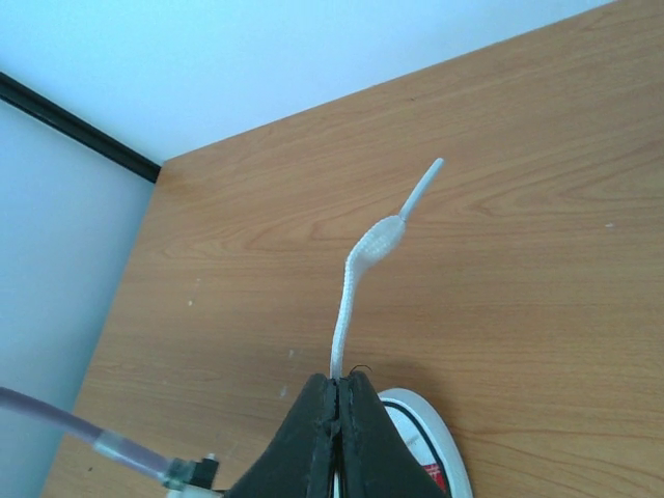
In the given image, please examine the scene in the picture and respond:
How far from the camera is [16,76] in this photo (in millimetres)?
624

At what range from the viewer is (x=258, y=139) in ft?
2.038

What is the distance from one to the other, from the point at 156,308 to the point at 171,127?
0.307m

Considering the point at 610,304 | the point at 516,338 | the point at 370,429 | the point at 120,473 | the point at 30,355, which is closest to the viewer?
the point at 370,429

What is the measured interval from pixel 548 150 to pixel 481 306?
0.486 feet

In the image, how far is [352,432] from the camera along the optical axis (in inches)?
2.62

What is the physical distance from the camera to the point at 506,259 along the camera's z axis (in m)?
0.334

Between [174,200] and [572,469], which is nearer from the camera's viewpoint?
[572,469]

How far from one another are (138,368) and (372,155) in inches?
17.14

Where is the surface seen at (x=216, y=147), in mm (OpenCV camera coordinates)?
(-198, -171, 689)

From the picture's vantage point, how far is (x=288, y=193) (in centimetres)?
52.9

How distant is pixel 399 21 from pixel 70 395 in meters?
0.746

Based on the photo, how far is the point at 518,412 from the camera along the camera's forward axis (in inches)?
11.33

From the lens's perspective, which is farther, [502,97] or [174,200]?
[174,200]

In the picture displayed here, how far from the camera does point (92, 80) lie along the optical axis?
60.2cm

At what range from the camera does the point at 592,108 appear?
341 millimetres

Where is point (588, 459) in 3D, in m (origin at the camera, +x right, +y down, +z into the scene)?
(0.163, 0.134, 0.256)
